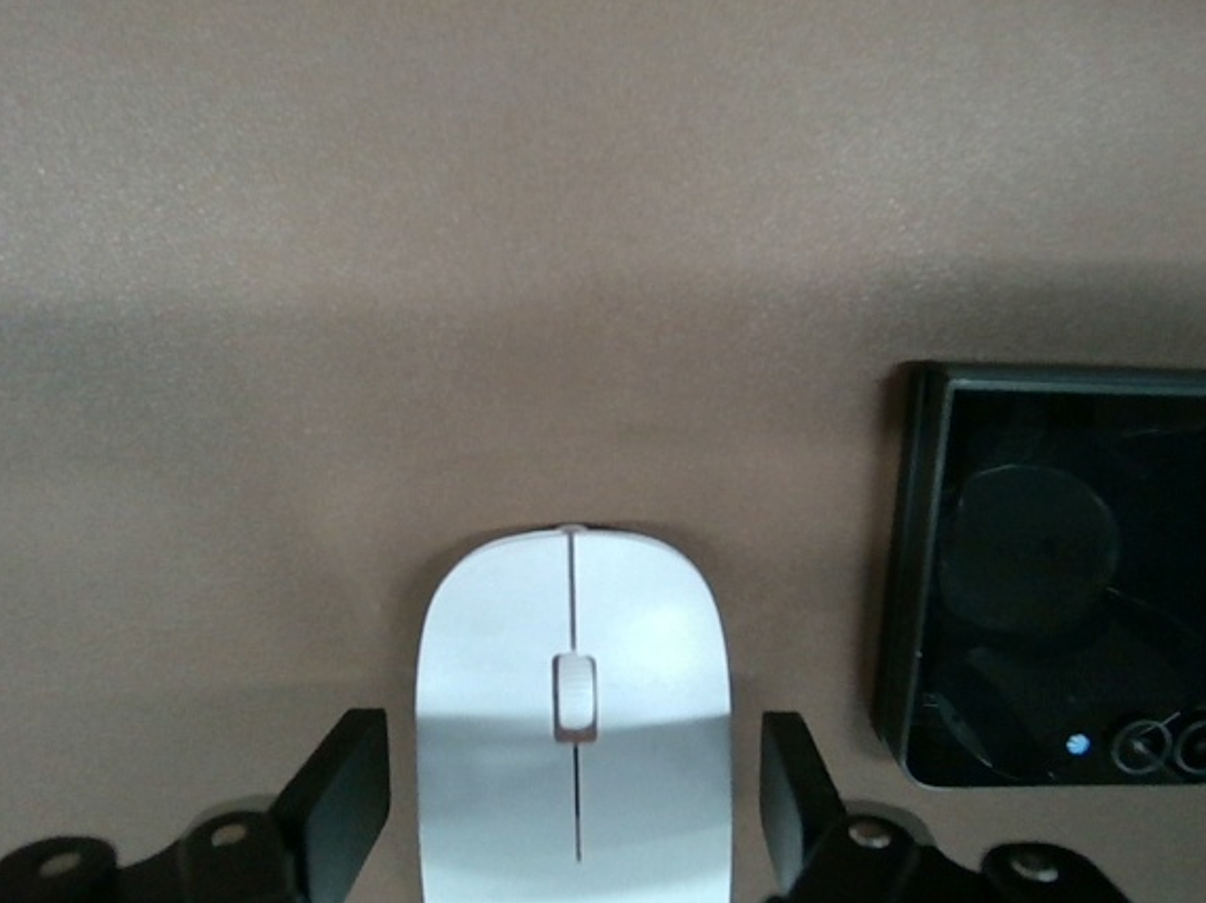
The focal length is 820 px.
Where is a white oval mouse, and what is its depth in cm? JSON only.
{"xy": [572, 677], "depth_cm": 14.3}
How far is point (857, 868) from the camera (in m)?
0.105
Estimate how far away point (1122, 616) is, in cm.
15.4
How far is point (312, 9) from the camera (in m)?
0.137
